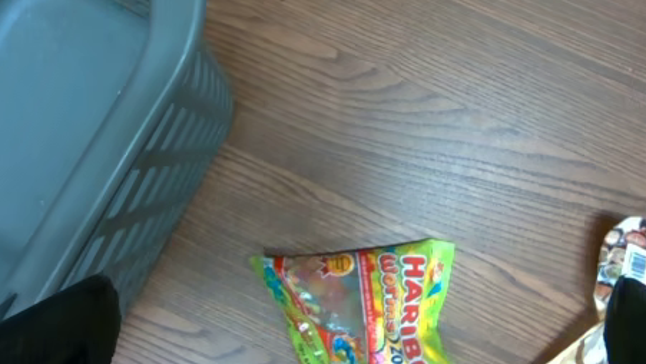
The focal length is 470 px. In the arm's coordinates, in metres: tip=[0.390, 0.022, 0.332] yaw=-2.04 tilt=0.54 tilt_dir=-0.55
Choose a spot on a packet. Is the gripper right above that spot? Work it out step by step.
Packet: pixel (360, 297)
Where the gripper would land: (339, 204)
Error right in the image ≈ 0.018 m
Error up in the image ≈ -0.075 m
Image right, in the arm's axes = (cos(yaw), sin(yaw)) = (cos(-2.04), sin(-2.04)) = (-0.452, -0.892)
Image up, in the arm's axes = (-sin(yaw), cos(yaw)) = (0.892, -0.452)
Move = error right · image right + error up · image up = 0.018 · (-0.452, -0.892) + (-0.075) · (0.892, -0.452) = (-0.075, 0.018) m
Target = tip + move = (0.390, 0.022) + (-0.075, 0.018) = (0.315, 0.040) m
Distance to move = √((-0.075)² + 0.018²) = 0.077 m
Lined up (within 0.02 m)? 0.077 ≥ 0.02, so no
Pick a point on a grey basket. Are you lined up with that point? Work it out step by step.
Grey basket: pixel (63, 99)
Where the gripper would land: (339, 204)
Error right in the image ≈ -0.260 m
Error up in the image ≈ 0.095 m
Image right, in the arm's axes = (cos(yaw), sin(yaw)) = (cos(-2.04), sin(-2.04)) = (-0.452, -0.892)
Image up, in the arm's axes = (-sin(yaw), cos(yaw)) = (0.892, -0.452)
Move = error right · image right + error up · image up = -0.260 · (-0.452, -0.892) + 0.095 · (0.892, -0.452) = (0.202, 0.189) m
Target = tip + move = (0.390, 0.022) + (0.202, 0.189) = (0.592, 0.211) m
Distance to move = √(0.202² + 0.189²) = 0.277 m
Lined up (within 0.02 m)? 0.277 ≥ 0.02, so no
